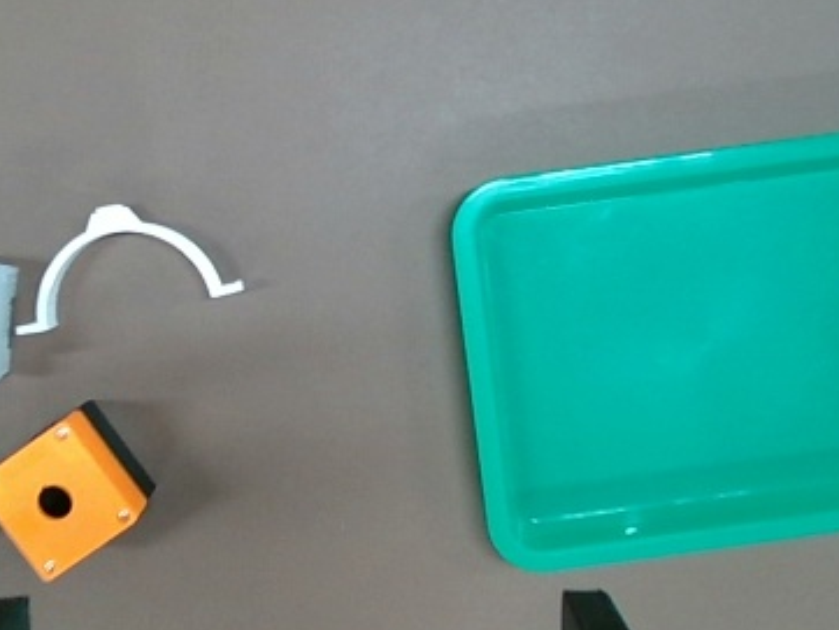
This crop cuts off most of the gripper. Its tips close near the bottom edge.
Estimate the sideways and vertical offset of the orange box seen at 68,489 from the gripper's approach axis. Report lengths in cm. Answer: Left 16.3 cm / down 11.3 cm
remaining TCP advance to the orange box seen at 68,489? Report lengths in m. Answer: 0.381 m
